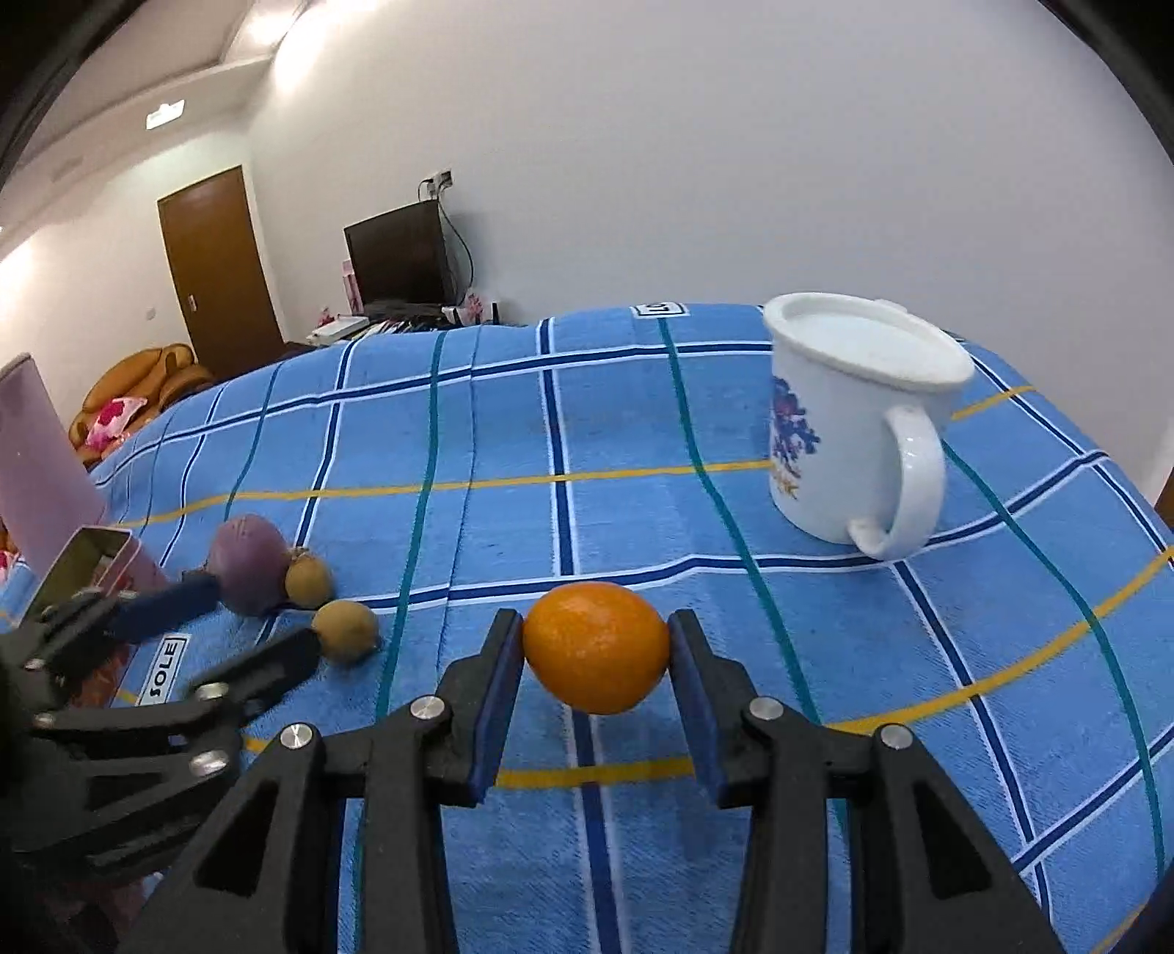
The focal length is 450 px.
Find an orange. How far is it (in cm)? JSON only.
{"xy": [593, 641], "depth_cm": 10.5}
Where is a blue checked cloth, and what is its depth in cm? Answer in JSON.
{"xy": [409, 459], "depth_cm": 25.8}
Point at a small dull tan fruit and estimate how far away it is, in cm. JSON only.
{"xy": [348, 627], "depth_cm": 15.3}
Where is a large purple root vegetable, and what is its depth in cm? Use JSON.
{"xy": [250, 551], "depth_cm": 16.5}
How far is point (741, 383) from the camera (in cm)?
25.5
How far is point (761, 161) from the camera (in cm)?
76.8
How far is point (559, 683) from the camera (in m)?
0.106
